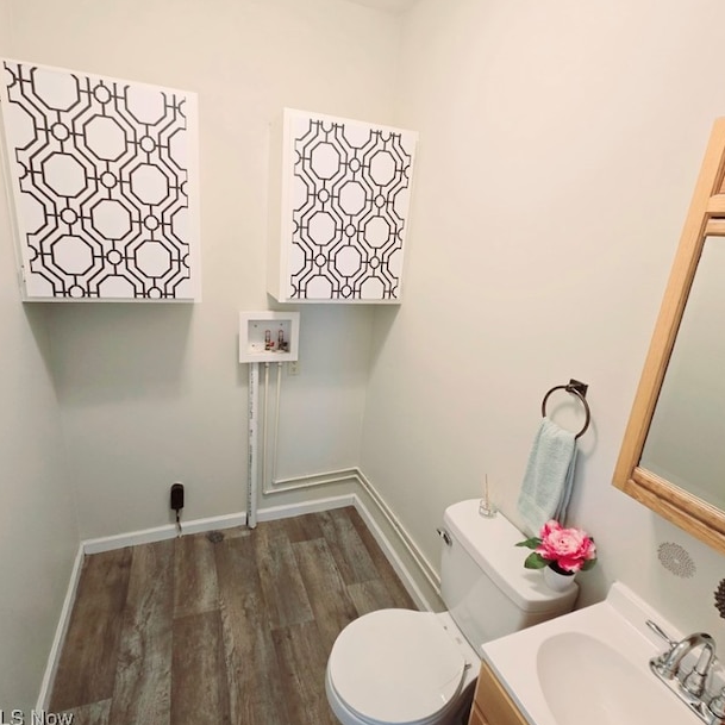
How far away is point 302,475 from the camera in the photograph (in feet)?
7.97

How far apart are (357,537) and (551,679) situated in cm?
151

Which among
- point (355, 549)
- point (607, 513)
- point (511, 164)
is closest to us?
point (607, 513)

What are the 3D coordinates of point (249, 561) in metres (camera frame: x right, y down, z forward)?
(-0.58, 1.01, 2.13)

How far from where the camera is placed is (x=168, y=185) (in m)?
1.48

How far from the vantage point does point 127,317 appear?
5.97 feet

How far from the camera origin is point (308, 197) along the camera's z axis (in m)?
1.65

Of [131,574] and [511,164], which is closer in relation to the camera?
[511,164]

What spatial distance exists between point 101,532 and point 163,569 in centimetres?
38

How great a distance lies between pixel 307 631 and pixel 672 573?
1422mm

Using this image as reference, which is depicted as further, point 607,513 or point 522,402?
point 522,402

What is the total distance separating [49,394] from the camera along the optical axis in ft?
5.51

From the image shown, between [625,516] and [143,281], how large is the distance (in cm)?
168

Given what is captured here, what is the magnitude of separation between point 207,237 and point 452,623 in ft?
5.86

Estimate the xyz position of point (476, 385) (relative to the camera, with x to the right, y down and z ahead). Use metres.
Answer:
(0.41, 0.08, 1.54)

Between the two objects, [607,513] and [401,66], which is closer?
[607,513]

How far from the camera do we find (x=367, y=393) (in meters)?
2.41

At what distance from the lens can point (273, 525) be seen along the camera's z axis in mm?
2403

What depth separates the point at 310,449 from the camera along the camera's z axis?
240 centimetres

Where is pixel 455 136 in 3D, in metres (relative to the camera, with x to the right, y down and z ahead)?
(0.35, -0.85, 1.58)

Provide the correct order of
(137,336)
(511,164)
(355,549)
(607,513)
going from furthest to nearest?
(355,549) → (137,336) → (511,164) → (607,513)

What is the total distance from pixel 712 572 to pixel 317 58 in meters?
2.18

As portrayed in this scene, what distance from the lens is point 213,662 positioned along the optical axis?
164 centimetres
